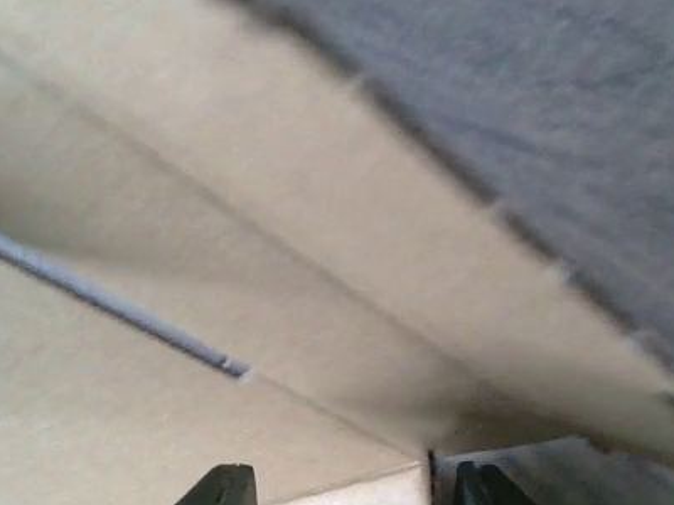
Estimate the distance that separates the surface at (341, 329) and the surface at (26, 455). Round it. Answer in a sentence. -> A string stretched from the surface at (341, 329) to the surface at (26, 455) would measure 4 in.
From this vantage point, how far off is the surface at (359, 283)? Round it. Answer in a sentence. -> The camera sees the surface at (359, 283) at a depth of 3 in.
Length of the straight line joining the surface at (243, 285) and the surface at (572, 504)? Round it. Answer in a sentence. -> The Euclidean distance from the surface at (243, 285) to the surface at (572, 504) measures 3 in.
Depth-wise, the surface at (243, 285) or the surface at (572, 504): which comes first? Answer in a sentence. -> Between the surface at (243, 285) and the surface at (572, 504), the one that comes first in depth is the surface at (243, 285).
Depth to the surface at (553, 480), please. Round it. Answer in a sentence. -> The surface at (553, 480) sits 4 in from the camera.
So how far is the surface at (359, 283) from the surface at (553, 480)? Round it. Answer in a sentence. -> The actual distance between the surface at (359, 283) and the surface at (553, 480) is close to 2 in.
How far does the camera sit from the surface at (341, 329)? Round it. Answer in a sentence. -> In camera coordinates, the surface at (341, 329) has a depth of 3 in.
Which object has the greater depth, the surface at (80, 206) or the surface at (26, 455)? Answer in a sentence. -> In terms of distance to the camera, between the surface at (80, 206) and the surface at (26, 455) the larger belongs to the surface at (26, 455).
